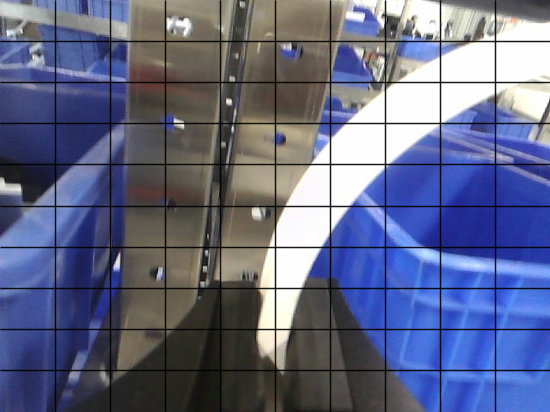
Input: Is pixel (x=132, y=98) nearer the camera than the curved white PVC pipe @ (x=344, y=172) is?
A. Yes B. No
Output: B
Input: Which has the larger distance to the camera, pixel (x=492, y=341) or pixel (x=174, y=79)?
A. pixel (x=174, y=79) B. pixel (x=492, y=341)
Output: B
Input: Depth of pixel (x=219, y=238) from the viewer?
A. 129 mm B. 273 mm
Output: B
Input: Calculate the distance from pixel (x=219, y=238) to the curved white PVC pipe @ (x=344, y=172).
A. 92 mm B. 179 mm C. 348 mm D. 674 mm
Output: B
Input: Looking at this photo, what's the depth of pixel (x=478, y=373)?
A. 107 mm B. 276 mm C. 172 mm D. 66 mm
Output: B
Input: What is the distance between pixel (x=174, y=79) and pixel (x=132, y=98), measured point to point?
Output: 23 mm
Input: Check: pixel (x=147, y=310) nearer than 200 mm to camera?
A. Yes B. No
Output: B
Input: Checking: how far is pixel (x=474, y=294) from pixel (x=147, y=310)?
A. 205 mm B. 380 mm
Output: A
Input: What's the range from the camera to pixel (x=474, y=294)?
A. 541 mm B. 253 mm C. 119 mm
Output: B
